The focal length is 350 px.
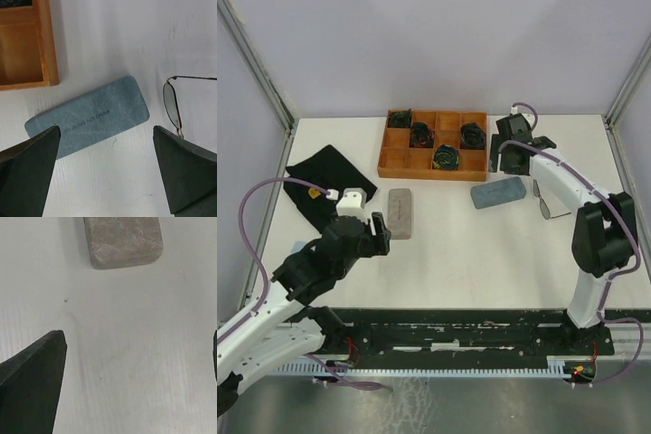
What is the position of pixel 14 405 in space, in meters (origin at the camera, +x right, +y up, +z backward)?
(-0.024, -0.020, -0.094)

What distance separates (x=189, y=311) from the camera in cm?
33.7

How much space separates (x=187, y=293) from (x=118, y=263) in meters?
0.079

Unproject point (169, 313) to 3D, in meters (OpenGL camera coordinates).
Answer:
(0.061, 0.012, -0.336)

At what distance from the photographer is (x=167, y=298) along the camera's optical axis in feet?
1.103

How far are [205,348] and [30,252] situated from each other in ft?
0.632

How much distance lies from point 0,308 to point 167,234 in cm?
17.5

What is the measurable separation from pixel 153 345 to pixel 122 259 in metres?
0.088

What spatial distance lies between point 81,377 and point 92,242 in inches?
4.83

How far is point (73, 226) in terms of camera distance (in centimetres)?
33.1

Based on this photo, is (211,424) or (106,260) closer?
(106,260)

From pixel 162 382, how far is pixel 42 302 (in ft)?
0.446

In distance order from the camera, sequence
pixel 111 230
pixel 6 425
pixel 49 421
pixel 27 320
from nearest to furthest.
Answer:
pixel 6 425 < pixel 49 421 < pixel 111 230 < pixel 27 320

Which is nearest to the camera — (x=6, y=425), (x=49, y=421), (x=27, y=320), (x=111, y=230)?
(x=6, y=425)

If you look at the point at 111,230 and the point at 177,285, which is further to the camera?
the point at 177,285

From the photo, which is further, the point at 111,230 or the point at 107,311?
the point at 107,311

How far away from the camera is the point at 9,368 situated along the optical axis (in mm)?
104

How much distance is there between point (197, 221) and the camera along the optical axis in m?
0.343

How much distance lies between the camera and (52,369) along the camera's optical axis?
13.0cm

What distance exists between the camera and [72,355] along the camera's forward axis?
1.066 feet

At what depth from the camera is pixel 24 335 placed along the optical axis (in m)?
0.322

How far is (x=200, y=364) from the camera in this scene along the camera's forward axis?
336 millimetres

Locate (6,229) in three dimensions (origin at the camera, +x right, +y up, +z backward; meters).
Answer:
(-0.095, 0.091, -0.325)
